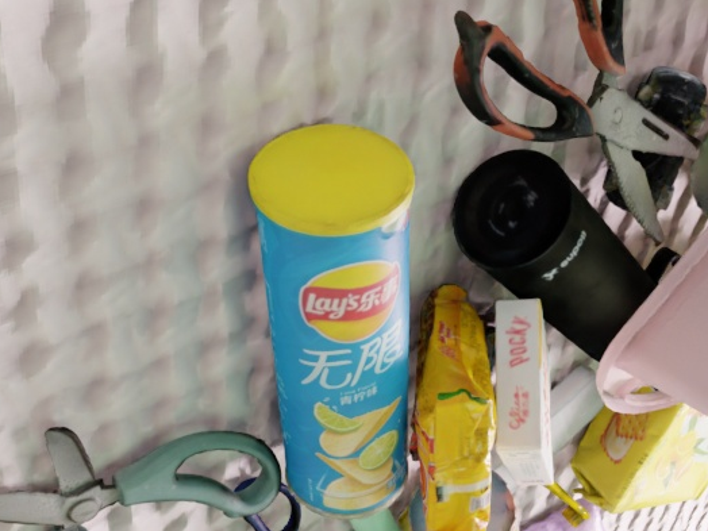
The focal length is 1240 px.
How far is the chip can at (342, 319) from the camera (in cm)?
61.4
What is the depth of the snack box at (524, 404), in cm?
74.2
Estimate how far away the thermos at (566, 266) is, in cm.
75.6
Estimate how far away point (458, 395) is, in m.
0.75
